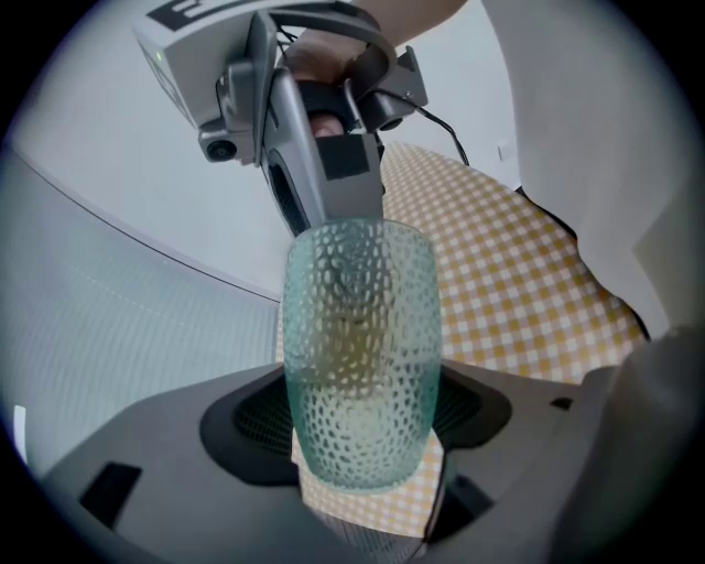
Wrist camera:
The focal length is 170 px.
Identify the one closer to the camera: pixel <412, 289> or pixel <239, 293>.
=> pixel <412, 289>
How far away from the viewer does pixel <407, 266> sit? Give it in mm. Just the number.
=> 68
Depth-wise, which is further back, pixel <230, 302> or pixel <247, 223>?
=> pixel <247, 223>
